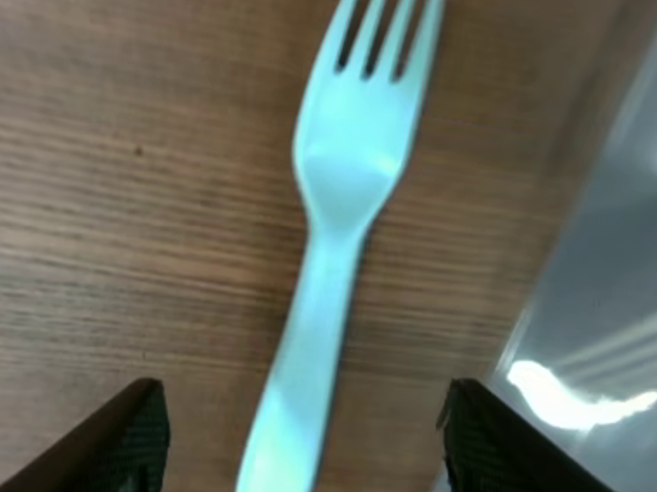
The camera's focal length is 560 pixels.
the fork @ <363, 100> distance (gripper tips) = 6cm.
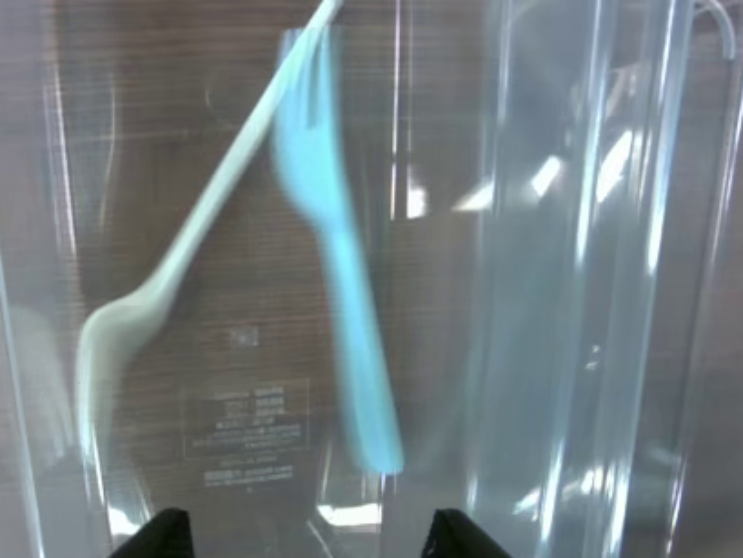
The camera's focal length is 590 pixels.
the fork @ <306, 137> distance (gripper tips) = 15cm.
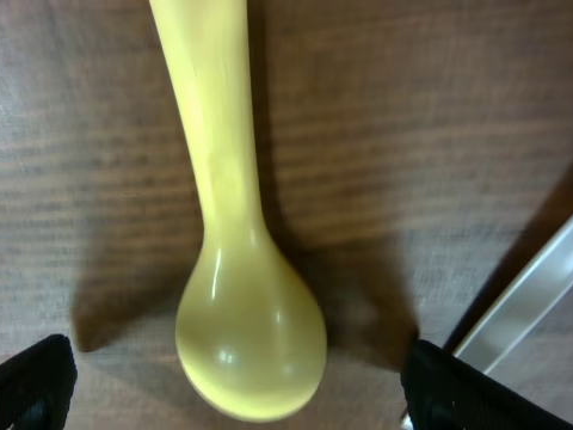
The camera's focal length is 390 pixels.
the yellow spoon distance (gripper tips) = 1cm.
